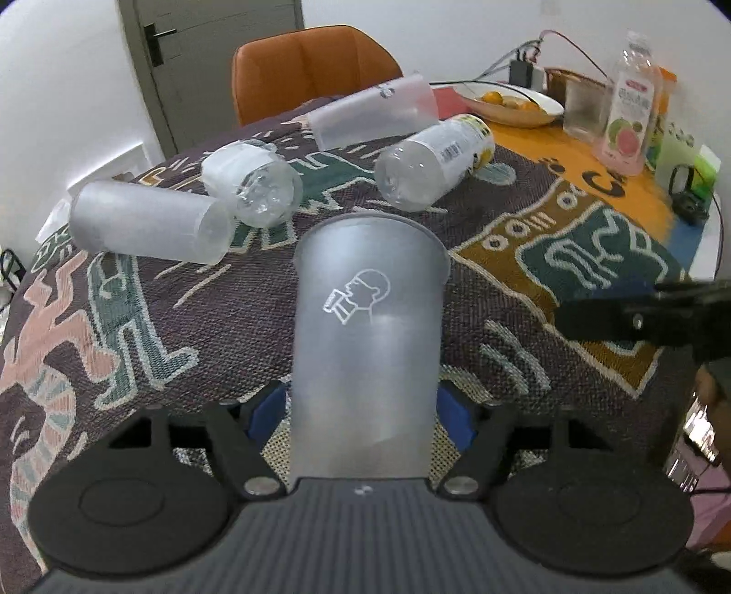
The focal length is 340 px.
**For the frosted cup @ (368, 338) and the spot at pixel (315, 60), which is farther from the camera?
A) the spot at pixel (315, 60) B) the frosted cup @ (368, 338)**
A) the spot at pixel (315, 60)

**camera to the spot at pixel (590, 108) distance pls
A) 7 inches B) 15 inches**
B) 15 inches

**From this vantage point, how far off is the spot at pixel (626, 193)?
A) 13 inches B) 38 inches C) 7 inches D) 22 inches**
A) 13 inches

**From where this photo was taken, how far away is the spot at pixel (79, 331)?
A) 9 inches B) 6 inches**
A) 9 inches

**Is the spot at pixel (322, 364) out past 10 inches from the camera?
A) No B) Yes**
A) No

**What depth would a depth sensor at the camera report for the spot at pixel (641, 249)?
A) 9 inches B) 19 inches C) 4 inches D) 41 inches**
A) 9 inches

**So how far away from us is the spot at pixel (151, 126) in this picture?
A) 216 inches B) 101 inches C) 22 inches D) 47 inches**
D) 47 inches

